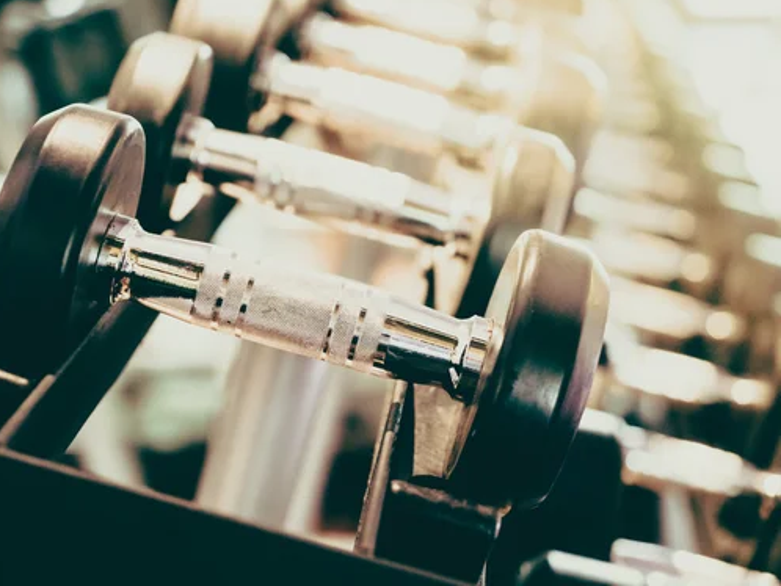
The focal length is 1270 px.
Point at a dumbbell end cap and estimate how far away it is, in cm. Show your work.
Position in the image: (54, 237)
Edges: (7, 368), (98, 112)
Size in the image = sqrt((98 - 7)^2 + (368 - 112)^2) = 272 px
Physical size ≈ 9.0 cm
Depth = focal length * physical size / size in the image = 1270 * 9.0 / 272 = 42.0 cm
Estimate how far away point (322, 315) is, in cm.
44.2
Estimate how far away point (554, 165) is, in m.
0.533
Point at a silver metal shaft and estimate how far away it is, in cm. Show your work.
Position in the image: (300, 311)
Edges: (102, 254), (488, 364)
Size in the image = sqrt((488 - 102)^2 + (364 - 254)^2) = 401 px
Physical size ≈ 14.0 cm
Depth = focal length * physical size / size in the image = 1270 * 14.0 / 401 = 44.3 cm
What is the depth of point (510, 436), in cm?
40.0
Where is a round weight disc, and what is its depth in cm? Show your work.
Position in the image: (533, 375)
Edges: (496, 503), (568, 240)
Size in the image = sqrt((568 - 496)^2 + (503 - 240)^2) = 273 px
Physical size ≈ 8.7 cm
Depth = focal length * physical size / size in the image = 1270 * 8.7 / 273 = 40.5 cm
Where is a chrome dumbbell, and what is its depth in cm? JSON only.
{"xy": [281, 309], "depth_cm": 44.1}
